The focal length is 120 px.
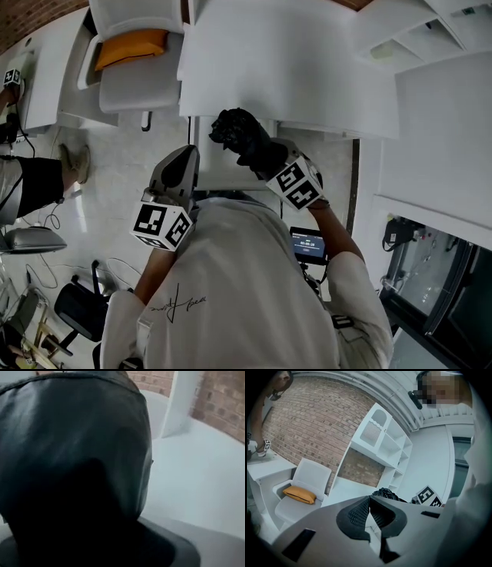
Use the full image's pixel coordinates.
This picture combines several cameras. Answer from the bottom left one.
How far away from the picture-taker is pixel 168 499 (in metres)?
0.334

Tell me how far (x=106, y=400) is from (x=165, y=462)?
41.1cm

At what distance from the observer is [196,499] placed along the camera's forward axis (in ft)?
1.122

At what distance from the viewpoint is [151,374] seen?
71.7 cm

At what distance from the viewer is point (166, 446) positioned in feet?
1.703

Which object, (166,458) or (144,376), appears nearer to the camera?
(166,458)

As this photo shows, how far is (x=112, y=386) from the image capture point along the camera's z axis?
0.067 metres

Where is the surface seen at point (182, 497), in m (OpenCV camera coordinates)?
(0.168, 0.080, 0.344)

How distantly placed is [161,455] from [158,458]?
21mm

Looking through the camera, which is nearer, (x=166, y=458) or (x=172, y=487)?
(x=172, y=487)

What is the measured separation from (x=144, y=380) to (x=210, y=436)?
0.579 metres

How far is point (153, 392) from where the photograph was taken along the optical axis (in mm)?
756

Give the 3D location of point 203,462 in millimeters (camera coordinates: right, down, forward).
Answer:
(321, -21, 466)

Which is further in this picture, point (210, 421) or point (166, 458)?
point (210, 421)

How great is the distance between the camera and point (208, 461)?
47.5cm

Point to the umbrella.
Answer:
(63, 450)

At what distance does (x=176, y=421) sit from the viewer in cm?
58.1

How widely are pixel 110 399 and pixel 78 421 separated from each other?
25 millimetres
